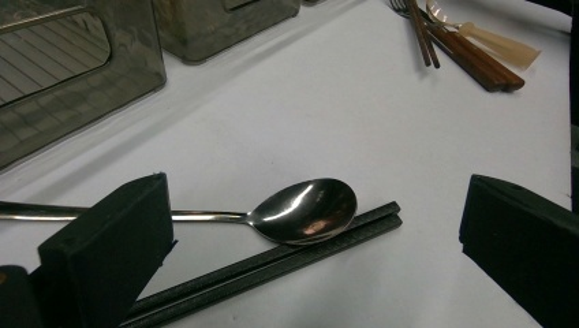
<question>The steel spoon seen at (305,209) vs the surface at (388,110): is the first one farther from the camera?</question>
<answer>no</answer>
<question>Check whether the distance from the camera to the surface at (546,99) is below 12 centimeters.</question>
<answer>no</answer>
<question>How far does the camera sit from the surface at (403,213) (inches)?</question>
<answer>6.6 inches</answer>
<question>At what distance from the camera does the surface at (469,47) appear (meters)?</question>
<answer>0.294 meters</answer>
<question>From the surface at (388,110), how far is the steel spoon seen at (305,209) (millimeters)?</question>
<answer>125 millimeters</answer>
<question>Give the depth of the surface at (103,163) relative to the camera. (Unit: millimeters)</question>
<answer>160 millimeters</answer>
